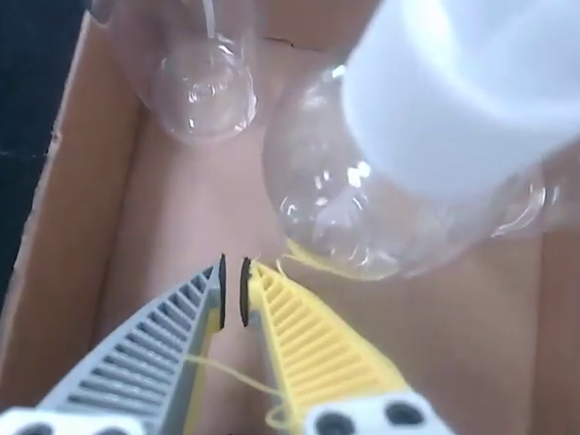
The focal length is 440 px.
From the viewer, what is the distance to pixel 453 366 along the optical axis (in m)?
0.150

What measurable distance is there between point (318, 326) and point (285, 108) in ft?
0.281

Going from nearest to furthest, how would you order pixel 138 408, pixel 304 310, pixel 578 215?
1. pixel 138 408
2. pixel 304 310
3. pixel 578 215

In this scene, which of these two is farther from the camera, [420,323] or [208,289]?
[420,323]

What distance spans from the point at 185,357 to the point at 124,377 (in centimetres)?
1.3

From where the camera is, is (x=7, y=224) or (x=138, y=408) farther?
(x=7, y=224)

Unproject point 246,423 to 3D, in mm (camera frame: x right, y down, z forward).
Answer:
(-14, 66, 143)

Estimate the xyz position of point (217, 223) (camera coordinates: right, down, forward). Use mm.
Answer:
(-25, 2, 153)

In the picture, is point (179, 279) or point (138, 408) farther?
point (179, 279)

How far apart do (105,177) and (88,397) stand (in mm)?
74

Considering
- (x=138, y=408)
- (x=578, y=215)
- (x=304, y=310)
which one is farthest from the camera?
(x=578, y=215)

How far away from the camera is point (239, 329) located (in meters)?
0.147

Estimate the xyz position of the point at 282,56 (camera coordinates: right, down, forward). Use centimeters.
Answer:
(-0.3, -6.0, 16.4)

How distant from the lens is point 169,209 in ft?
0.503

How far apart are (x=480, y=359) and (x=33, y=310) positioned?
0.443 ft

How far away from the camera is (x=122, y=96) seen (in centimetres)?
13.7

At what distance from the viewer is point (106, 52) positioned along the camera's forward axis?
0.396ft

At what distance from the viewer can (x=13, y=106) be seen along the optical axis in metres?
0.158

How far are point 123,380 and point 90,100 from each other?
0.073 meters

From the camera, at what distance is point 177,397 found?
85 millimetres

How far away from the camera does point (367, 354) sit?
93 millimetres

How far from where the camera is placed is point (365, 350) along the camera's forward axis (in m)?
0.094

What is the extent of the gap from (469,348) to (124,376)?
0.114 meters
